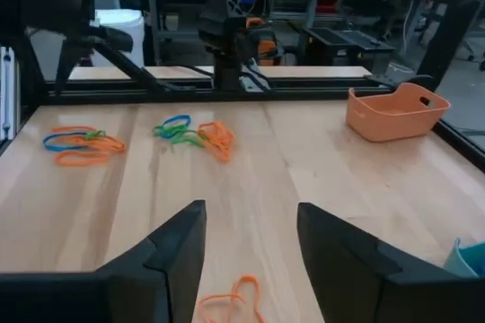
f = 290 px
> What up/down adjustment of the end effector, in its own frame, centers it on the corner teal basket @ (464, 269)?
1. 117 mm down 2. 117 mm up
1
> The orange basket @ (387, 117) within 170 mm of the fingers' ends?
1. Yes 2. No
2
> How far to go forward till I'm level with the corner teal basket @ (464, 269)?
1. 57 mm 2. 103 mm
2
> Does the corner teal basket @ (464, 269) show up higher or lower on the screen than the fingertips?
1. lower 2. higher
1
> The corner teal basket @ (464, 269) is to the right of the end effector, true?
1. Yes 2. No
1
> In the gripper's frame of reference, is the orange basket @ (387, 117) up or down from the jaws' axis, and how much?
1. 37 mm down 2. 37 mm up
1
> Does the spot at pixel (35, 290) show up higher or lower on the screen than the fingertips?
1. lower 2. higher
1
